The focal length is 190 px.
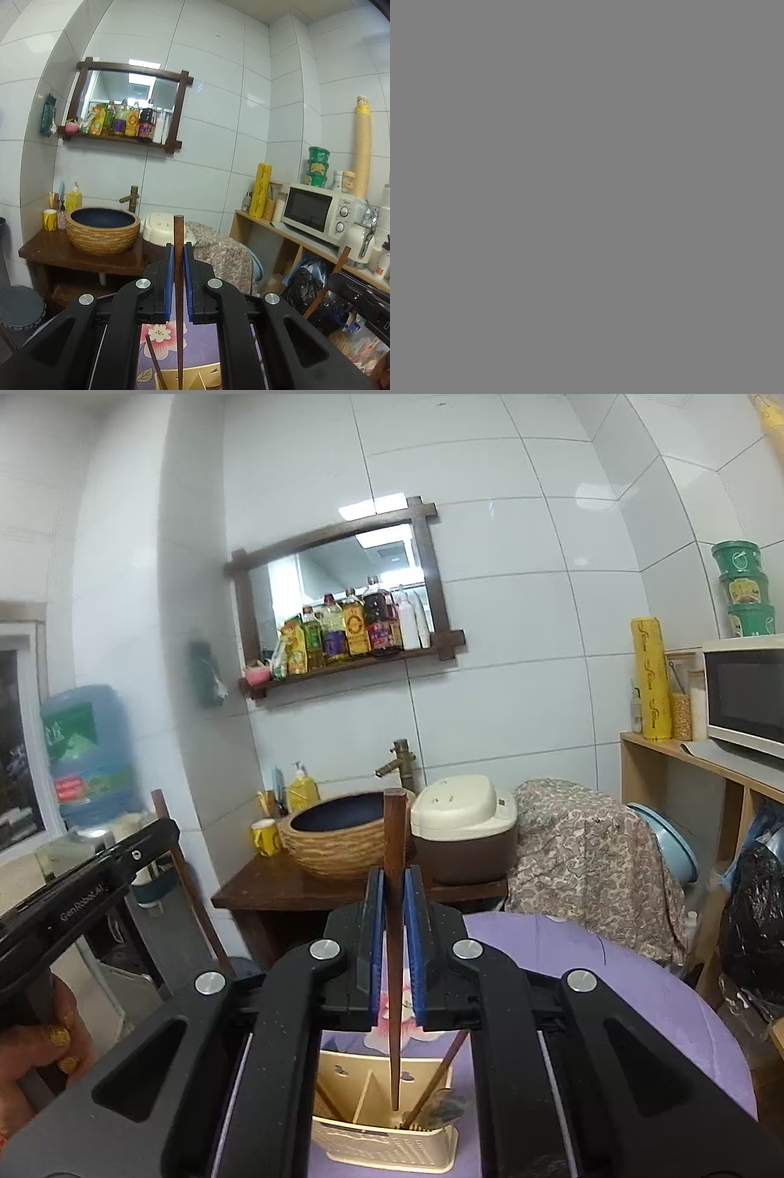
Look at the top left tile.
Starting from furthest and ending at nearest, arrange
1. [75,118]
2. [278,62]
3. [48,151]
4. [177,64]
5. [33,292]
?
[278,62] > [177,64] > [75,118] > [48,151] > [33,292]

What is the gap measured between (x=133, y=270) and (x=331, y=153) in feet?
4.616

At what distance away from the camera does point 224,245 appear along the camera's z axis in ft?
2.727

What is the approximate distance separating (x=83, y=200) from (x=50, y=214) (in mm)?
247

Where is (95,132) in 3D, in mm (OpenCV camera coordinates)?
(-542, -356, 875)

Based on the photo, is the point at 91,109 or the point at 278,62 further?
the point at 278,62

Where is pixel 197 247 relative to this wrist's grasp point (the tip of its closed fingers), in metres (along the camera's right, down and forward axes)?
(0.026, 0.222, 0.777)

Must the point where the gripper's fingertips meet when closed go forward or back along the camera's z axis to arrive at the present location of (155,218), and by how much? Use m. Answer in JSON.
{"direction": "forward", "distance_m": 0.684}

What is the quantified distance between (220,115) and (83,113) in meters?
0.906

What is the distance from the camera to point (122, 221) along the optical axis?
0.926m

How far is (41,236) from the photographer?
68.4 centimetres

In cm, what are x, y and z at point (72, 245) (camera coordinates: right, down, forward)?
(-57.8, 23.9, 70.8)

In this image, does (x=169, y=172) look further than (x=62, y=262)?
Yes

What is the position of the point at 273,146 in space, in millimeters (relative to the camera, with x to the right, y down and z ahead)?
(603, -375, 1297)

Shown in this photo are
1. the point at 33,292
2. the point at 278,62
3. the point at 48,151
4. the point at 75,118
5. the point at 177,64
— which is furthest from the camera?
the point at 278,62

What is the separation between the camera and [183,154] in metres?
1.157

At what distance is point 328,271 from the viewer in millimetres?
630

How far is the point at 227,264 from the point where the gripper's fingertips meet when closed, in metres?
0.787

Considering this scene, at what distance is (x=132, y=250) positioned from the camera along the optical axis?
82.9cm

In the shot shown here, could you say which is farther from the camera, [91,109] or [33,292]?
[91,109]

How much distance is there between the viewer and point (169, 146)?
1.059m

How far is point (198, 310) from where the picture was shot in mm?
59

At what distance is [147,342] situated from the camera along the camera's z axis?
12.64 inches

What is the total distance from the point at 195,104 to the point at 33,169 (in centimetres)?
103.9

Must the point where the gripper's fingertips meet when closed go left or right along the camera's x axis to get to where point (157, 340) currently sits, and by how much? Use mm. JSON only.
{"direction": "left", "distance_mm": 76}

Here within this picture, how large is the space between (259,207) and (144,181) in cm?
75.5

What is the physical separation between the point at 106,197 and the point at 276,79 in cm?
159.7
